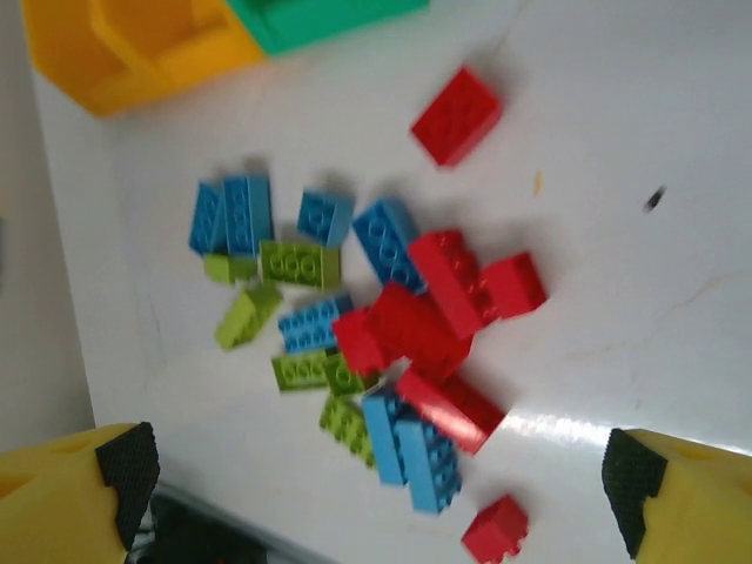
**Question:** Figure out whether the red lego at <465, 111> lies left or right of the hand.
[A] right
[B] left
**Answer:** [A] right

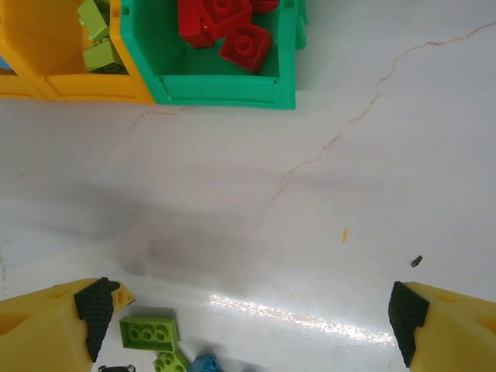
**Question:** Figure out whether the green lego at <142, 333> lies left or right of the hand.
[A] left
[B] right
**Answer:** [A] left

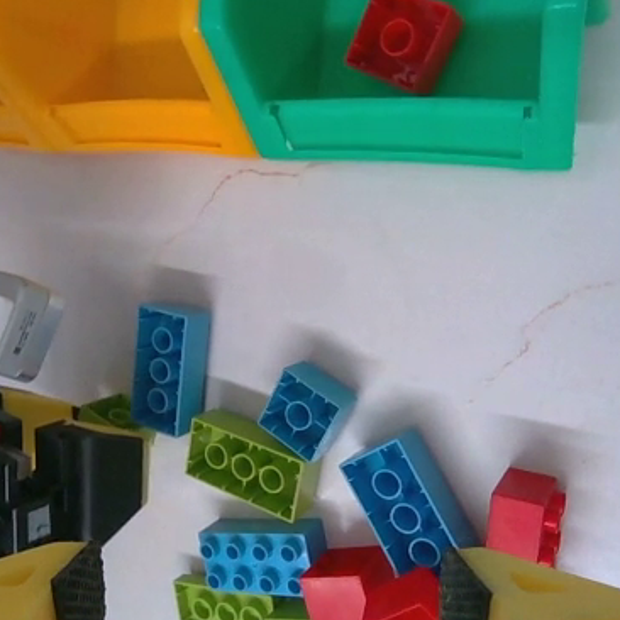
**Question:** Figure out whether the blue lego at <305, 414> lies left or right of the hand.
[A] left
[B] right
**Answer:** [B] right

